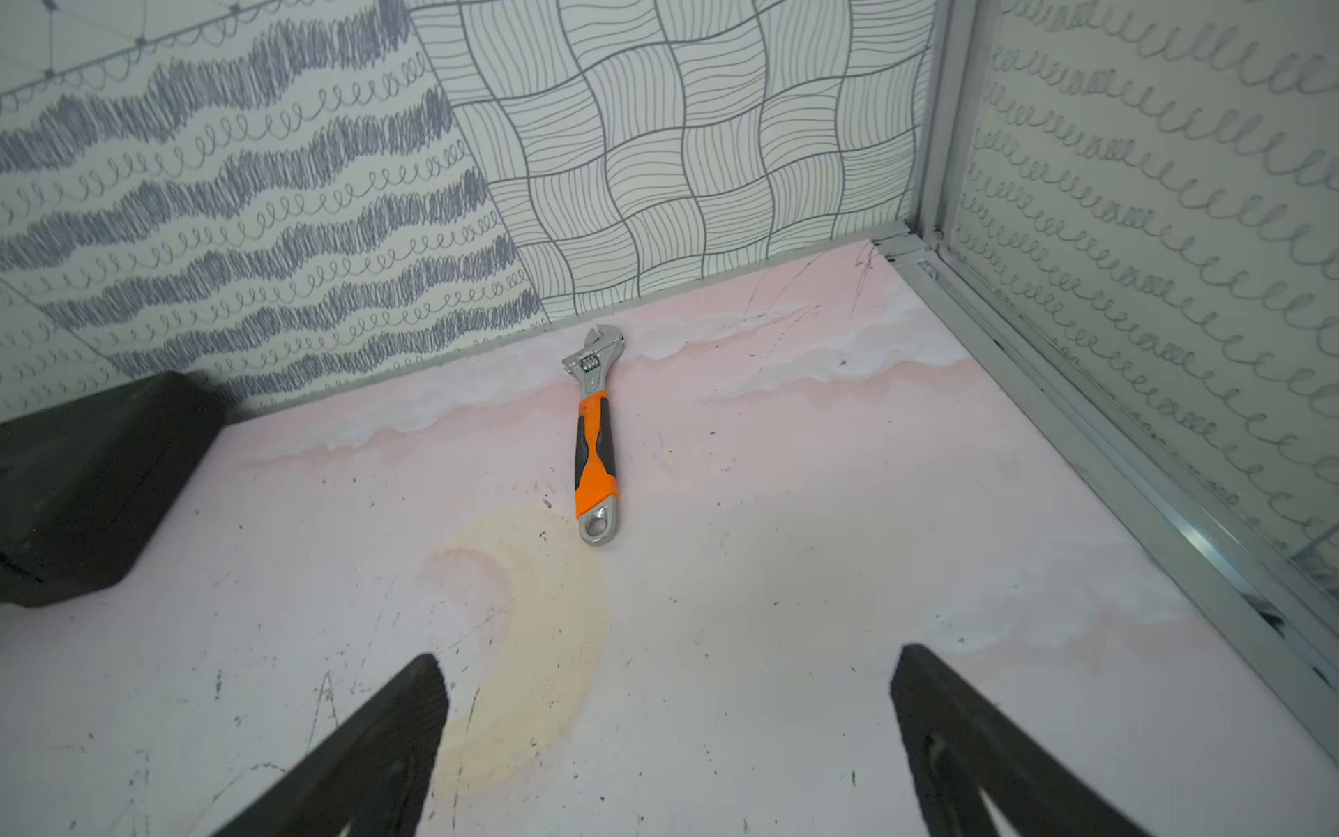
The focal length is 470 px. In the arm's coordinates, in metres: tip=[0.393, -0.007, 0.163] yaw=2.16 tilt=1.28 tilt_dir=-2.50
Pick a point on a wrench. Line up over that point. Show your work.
Wrench: at (596, 435)
Going straight down, the gripper lands at: (727, 813)
Error right in the image: about -0.073 m
Error up in the image: about 0.197 m
Image right, in the arm's axes = (cos(yaw), sin(yaw)) = (cos(2.16), sin(2.16)) = (-0.556, 0.831)
Image up, in the arm's axes = (-sin(yaw), cos(yaw)) = (-0.831, -0.556)
Move = error right * image right + error up * image up = -0.073 * (-0.556, 0.831) + 0.197 * (-0.831, -0.556) = (-0.123, -0.170) m
Goal = tip + move = (0.393, -0.007) + (-0.123, -0.170) = (0.270, -0.177) m
Distance to move = sqrt((-0.123)^2 + (-0.170)^2) = 0.210 m
Already lined up (within 0.02 m)? 0.210 >= 0.02, so no
